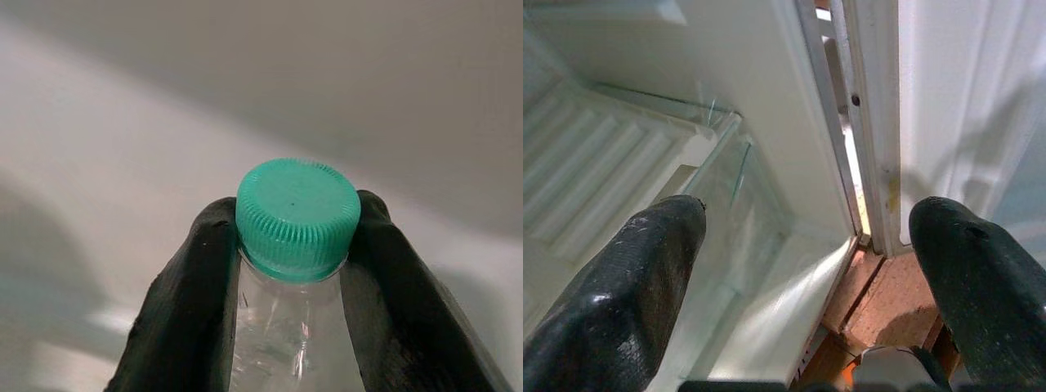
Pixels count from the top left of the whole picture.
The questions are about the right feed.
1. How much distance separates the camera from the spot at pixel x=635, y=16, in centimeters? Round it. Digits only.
24
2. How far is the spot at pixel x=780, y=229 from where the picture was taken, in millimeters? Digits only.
452
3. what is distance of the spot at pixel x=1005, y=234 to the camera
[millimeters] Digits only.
71
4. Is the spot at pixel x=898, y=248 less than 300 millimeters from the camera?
No
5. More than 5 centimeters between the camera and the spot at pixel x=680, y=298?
Yes
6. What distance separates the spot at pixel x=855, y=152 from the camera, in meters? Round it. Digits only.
0.29
